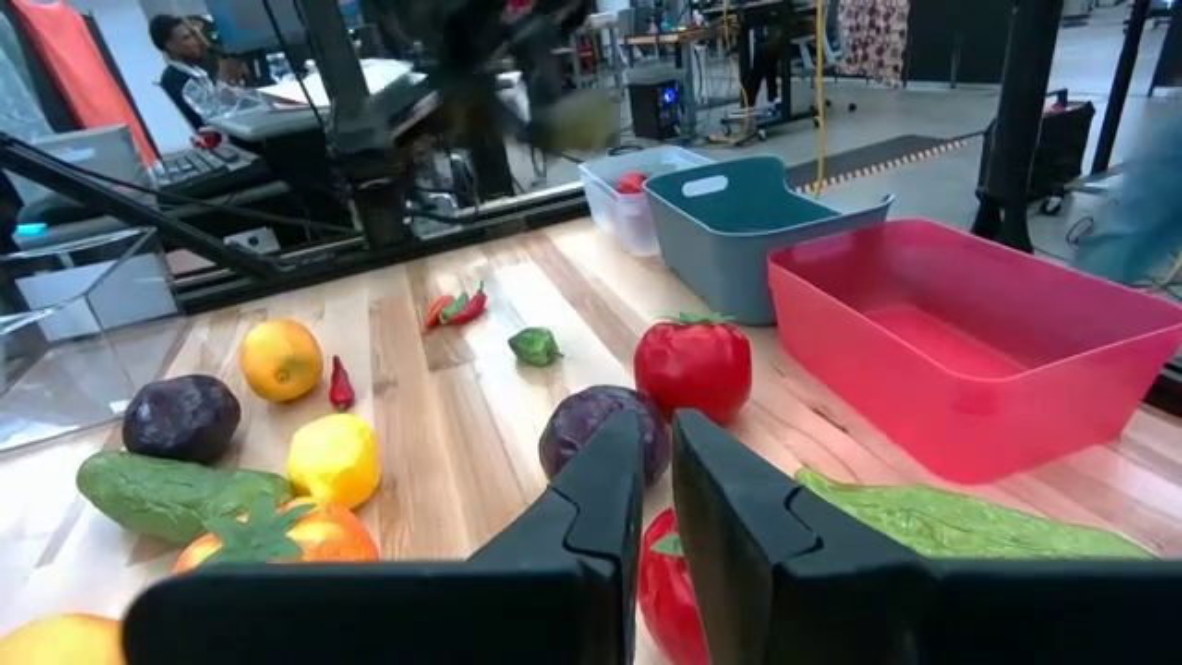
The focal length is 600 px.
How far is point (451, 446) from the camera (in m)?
0.376
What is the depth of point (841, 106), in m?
5.009
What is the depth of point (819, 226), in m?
0.410
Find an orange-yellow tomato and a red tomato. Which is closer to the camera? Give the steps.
Orange-yellow tomato: at (329, 534), depth ≈ 24.4 cm
Red tomato: at (691, 362), depth ≈ 32.4 cm
Comparison: 24.4 < 32.4
Answer: orange-yellow tomato
